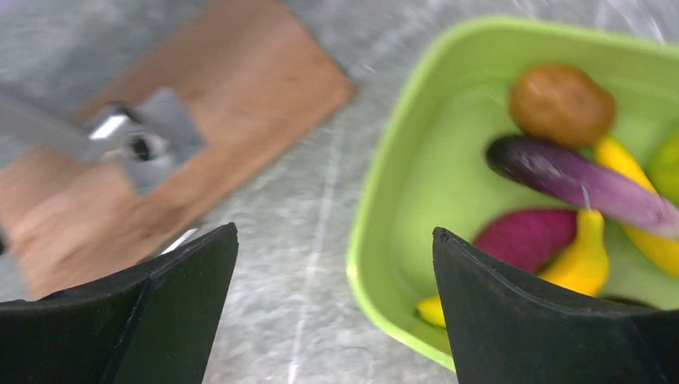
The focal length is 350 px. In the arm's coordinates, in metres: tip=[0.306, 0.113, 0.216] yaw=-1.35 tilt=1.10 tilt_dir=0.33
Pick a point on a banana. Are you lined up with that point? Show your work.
Banana: at (658, 248)
Spot straight below the gripper: (381, 251)
Error right in the picture ≈ 0.218 m
Error up in the picture ≈ 0.000 m
Picture right, in the arm's axes = (cos(yaw), sin(yaw)) = (cos(-1.35), sin(-1.35)) = (0.219, -0.976)
Picture up, in the arm's axes = (-sin(yaw), cos(yaw)) = (0.976, 0.219)
Move = error right × picture right + error up × picture up = 0.218 × (0.219, -0.976) + 0.000 × (0.976, 0.219) = (0.048, -0.213) m
New position = tip + move = (0.306, 0.113) + (0.048, -0.213) = (0.354, -0.100) m
Length of the move = √(0.048² + (-0.213)²) = 0.218 m
Lined up (within 0.02 m)? 0.218 ≥ 0.02, so no
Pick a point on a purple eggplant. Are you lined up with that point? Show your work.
Purple eggplant: at (527, 159)
Spot straight below the gripper: (381, 251)
Error right in the picture ≈ 0.127 m
Error up in the picture ≈ 0.075 m
Picture right, in the arm's axes = (cos(yaw), sin(yaw)) = (cos(-1.35), sin(-1.35)) = (0.219, -0.976)
Picture up, in the arm's axes = (-sin(yaw), cos(yaw)) = (0.976, 0.219)
Move = error right × picture right + error up × picture up = 0.127 × (0.219, -0.976) + 0.075 × (0.976, 0.219) = (0.101, -0.108) m
New position = tip + move = (0.306, 0.113) + (0.101, -0.108) = (0.407, 0.005) m
Length of the move = √(0.101² + (-0.108)²) = 0.148 m
Lined up (within 0.02 m)? 0.148 ≥ 0.02, so no
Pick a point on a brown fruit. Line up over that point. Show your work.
Brown fruit: at (562, 108)
Spot straight below the gripper: (381, 251)
Error right in the picture ≈ 0.156 m
Error up in the picture ≈ 0.115 m
Picture right, in the arm's axes = (cos(yaw), sin(yaw)) = (cos(-1.35), sin(-1.35)) = (0.219, -0.976)
Picture up, in the arm's axes = (-sin(yaw), cos(yaw)) = (0.976, 0.219)
Move = error right × picture right + error up × picture up = 0.156 × (0.219, -0.976) + 0.115 × (0.976, 0.219) = (0.146, -0.127) m
New position = tip + move = (0.306, 0.113) + (0.146, -0.127) = (0.452, -0.014) m
Length of the move = √(0.146² + (-0.127)²) = 0.194 m
Lined up to begin with (within 0.02 m)? 0.194 ≥ 0.02, so no
